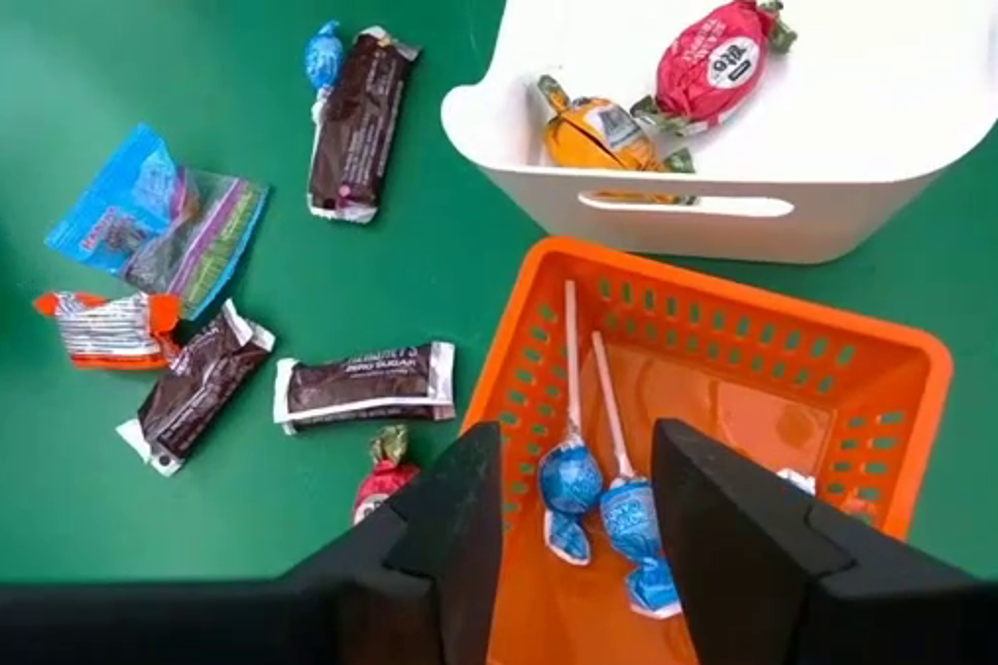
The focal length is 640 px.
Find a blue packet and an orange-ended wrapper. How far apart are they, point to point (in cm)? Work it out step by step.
Blue packet: at (119, 197), depth ≈ 29.7 cm
Orange-ended wrapper: at (105, 325), depth ≈ 27.7 cm
Gap in the image plane ≈ 6.1 cm
Depth gap = 29.7 − 27.7 = 2.0 cm
Total distance = √(gap in the image plane² + depth gap²) = √(6.1² + 2.0²) = 6.4 cm
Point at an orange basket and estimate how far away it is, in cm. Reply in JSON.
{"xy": [880, 422], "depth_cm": 17.4}
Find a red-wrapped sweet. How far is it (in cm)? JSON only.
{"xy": [713, 61], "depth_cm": 22.2}
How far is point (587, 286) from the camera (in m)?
0.200
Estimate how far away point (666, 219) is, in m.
0.187
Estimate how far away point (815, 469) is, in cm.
20.5
